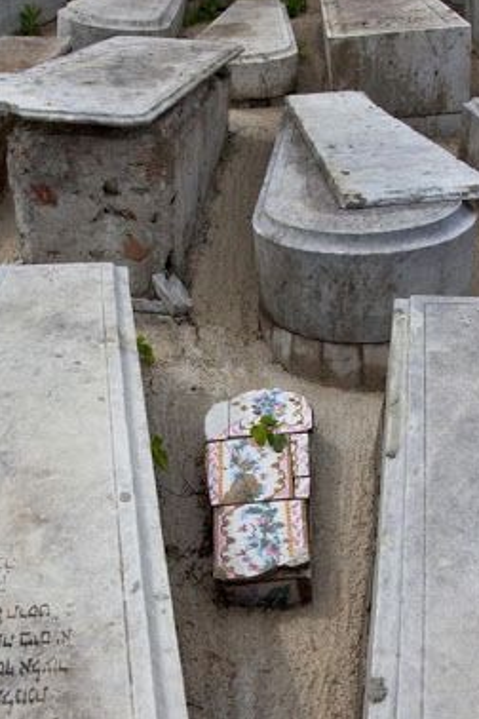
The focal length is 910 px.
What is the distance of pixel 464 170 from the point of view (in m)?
3.88

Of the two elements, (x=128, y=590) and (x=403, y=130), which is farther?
(x=403, y=130)

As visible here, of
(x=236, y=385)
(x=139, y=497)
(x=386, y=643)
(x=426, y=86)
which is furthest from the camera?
(x=426, y=86)

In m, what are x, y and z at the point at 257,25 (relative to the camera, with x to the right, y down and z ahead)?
(0.13, -2.46, 6.98)

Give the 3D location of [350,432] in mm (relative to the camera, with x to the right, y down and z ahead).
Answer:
(434, 287, 3540)

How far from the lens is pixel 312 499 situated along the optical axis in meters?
3.18

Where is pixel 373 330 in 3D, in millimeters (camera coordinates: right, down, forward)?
(547, -117, 3738)

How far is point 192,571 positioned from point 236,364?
50.8 inches

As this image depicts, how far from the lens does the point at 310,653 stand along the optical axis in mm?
2654

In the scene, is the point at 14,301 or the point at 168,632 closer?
the point at 168,632

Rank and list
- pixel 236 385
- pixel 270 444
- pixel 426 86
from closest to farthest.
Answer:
pixel 270 444 < pixel 236 385 < pixel 426 86

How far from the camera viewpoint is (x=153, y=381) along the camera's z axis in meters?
3.81

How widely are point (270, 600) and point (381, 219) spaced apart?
5.51 feet

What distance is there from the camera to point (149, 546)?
7.33 ft

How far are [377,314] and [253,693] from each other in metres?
1.70

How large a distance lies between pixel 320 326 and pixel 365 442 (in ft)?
1.88

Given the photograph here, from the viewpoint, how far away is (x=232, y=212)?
513 cm

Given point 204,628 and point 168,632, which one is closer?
point 168,632

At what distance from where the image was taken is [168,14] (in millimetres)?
6747

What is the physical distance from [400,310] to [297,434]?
56 centimetres

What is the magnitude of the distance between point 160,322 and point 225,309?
357 millimetres

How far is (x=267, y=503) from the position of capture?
2944mm

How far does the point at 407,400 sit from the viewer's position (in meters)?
2.77
